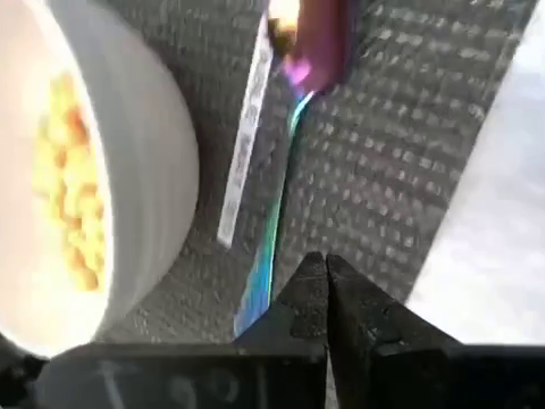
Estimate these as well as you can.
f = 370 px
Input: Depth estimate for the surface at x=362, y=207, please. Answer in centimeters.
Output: Around 14.3 cm
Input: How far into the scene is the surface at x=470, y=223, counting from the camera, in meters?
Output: Around 0.123 m
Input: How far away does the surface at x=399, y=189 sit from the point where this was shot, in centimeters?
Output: Around 13.3 cm
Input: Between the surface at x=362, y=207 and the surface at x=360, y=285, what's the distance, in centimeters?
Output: Around 6.6 cm
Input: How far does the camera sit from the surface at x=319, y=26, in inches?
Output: Around 4.9 in
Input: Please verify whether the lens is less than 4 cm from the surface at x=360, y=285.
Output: Nope
